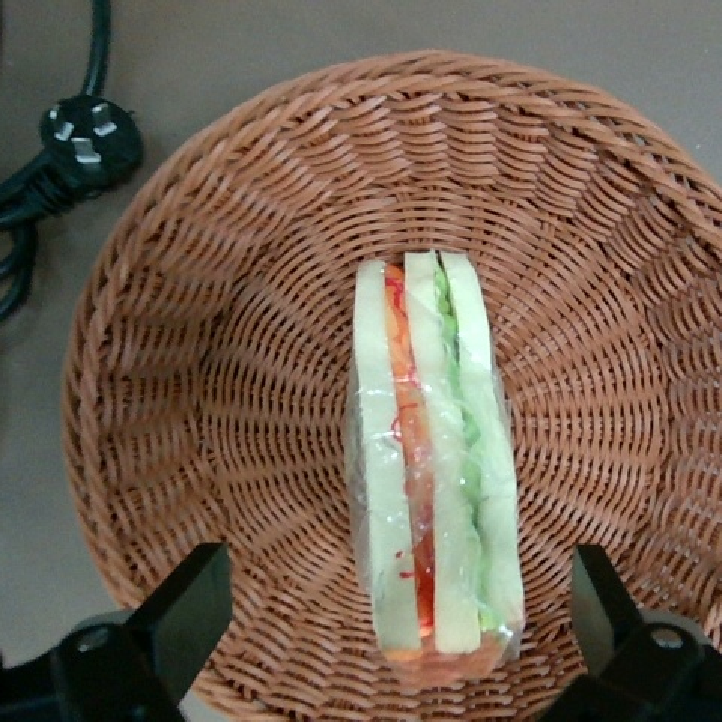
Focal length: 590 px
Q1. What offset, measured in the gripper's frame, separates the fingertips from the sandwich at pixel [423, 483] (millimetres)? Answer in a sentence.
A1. Shift 4 millimeters to the right, 14 millimeters up and 19 millimeters forward.

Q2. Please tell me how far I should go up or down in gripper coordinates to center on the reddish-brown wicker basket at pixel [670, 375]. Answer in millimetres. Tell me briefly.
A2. It's 33 millimeters up in the gripper's frame.

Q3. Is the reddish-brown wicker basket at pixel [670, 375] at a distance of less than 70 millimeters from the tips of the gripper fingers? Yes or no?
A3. No.

